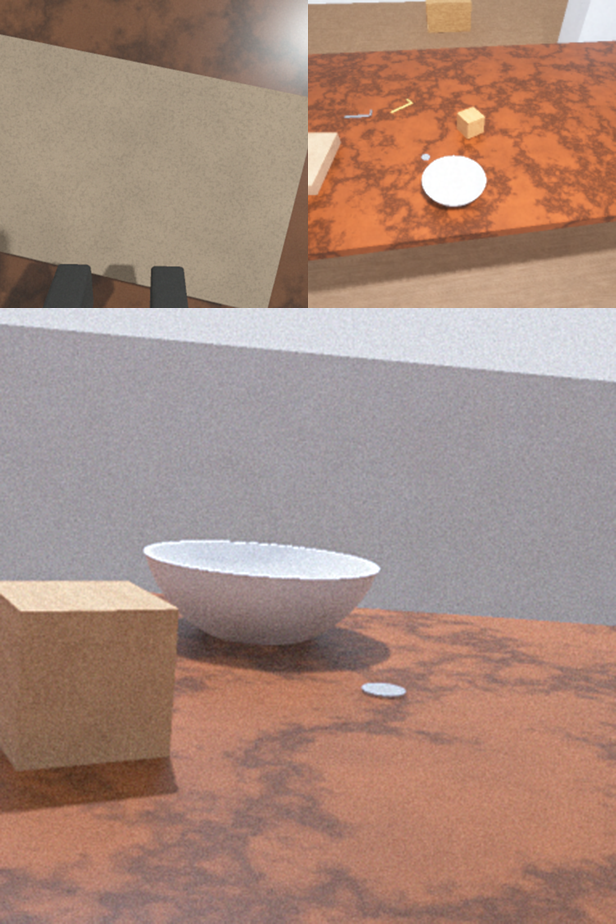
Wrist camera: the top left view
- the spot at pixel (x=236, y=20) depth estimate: 19 cm.
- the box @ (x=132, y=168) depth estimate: 16 cm.
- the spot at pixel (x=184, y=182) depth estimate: 16 cm.
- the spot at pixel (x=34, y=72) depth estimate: 16 cm.
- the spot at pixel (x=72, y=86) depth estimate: 16 cm.
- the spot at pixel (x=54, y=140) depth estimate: 17 cm.
